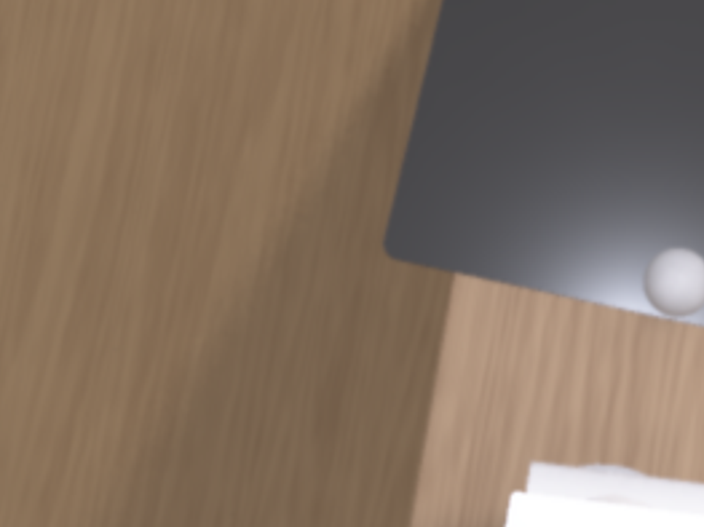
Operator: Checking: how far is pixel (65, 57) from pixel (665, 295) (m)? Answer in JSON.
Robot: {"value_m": 1.16}
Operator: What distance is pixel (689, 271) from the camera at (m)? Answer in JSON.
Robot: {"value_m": 1.03}
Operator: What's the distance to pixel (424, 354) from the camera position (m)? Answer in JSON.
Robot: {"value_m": 1.93}
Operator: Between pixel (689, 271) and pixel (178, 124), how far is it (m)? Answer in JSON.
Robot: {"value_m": 1.07}
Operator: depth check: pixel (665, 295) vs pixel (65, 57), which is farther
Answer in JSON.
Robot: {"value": "pixel (65, 57)"}
